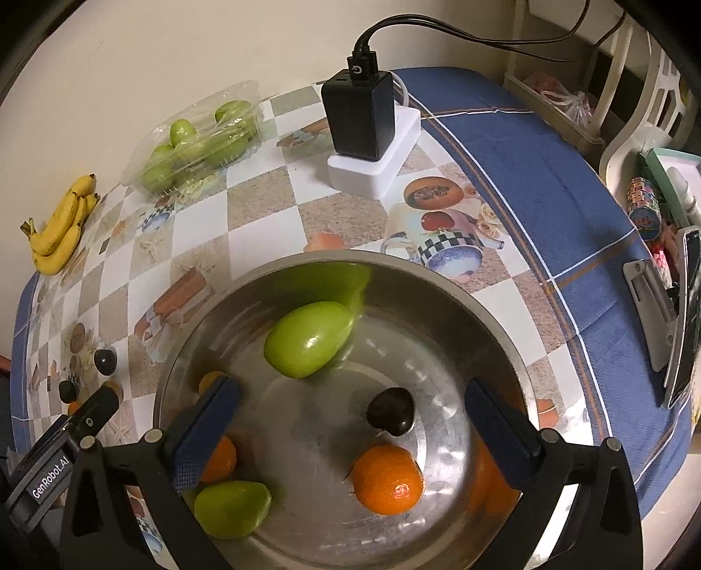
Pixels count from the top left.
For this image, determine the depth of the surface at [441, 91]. The depth is 269 mm.
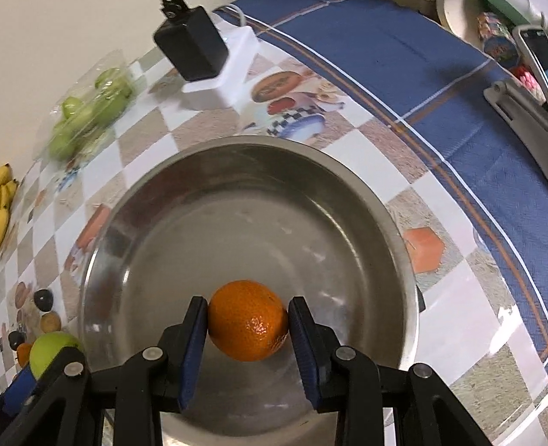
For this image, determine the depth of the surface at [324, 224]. The depth is 167 mm.
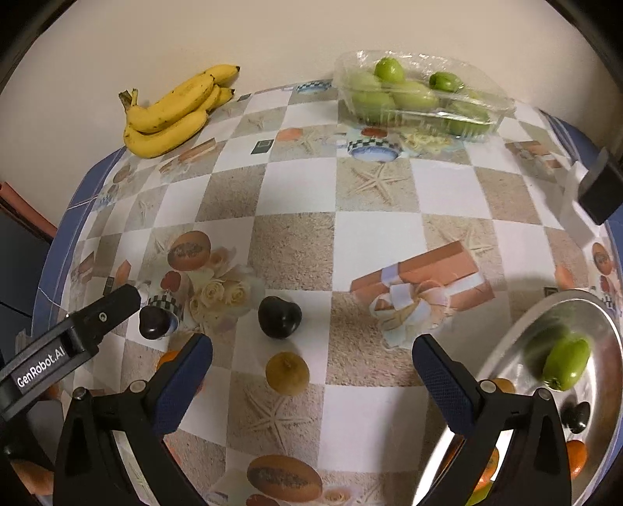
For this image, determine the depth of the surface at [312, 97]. The depth is 256 mm.
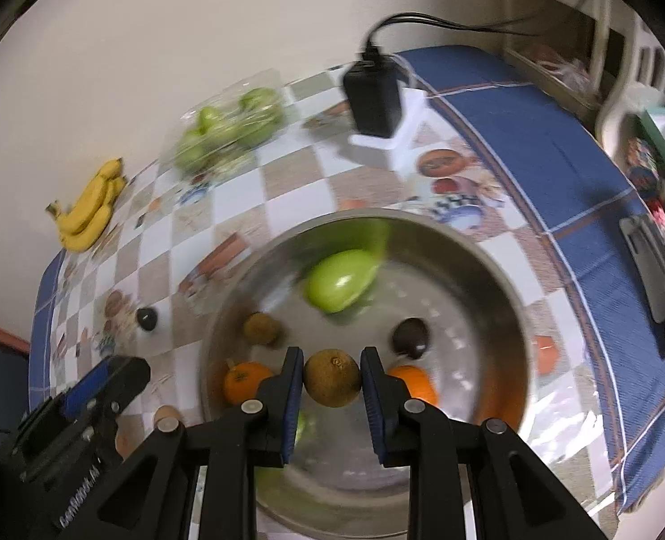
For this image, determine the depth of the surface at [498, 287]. The depth is 150 mm.
